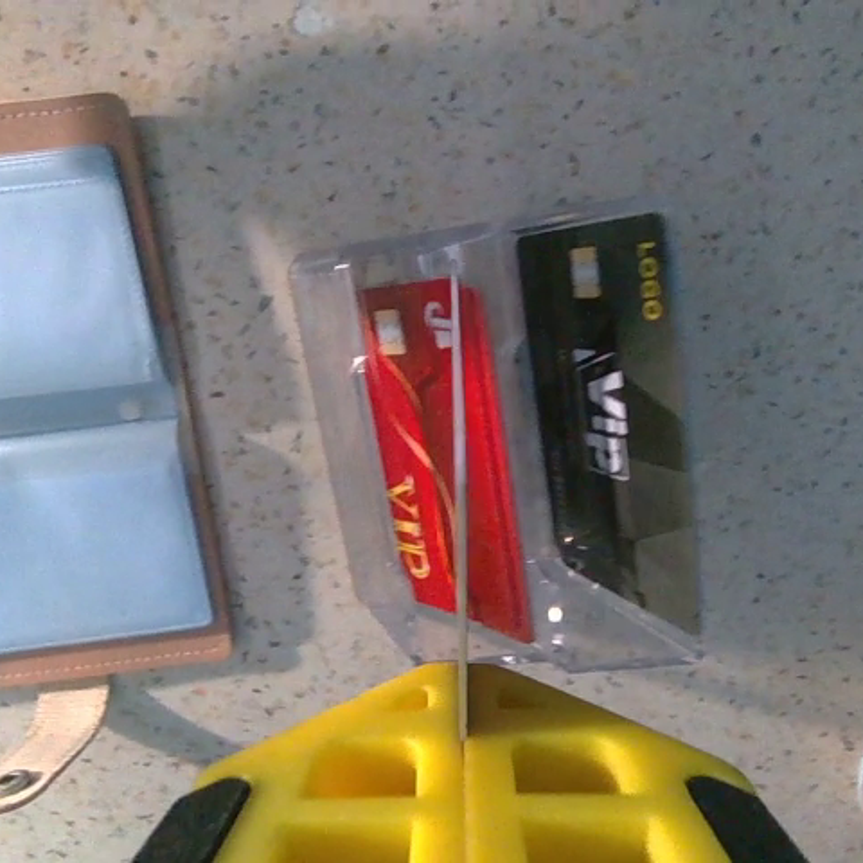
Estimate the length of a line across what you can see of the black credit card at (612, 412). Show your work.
Real span ≈ 8.9 cm
Opposite edges: (590, 224), (636, 603)
Span in the image = √((636 - 590)² + (603 - 224)²) = 382 px
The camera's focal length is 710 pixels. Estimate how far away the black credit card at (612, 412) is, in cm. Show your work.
Distance = focal length · real span / span in the image = 710 · 8.9 / 382 = 16.5 cm
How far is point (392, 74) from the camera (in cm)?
18.3
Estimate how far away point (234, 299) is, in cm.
19.4
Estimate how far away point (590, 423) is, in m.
0.167
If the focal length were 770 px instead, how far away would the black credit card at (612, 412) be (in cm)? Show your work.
Distance = focal length · real span / span in the image = 770 · 8.9 / 382 = 17.9 cm
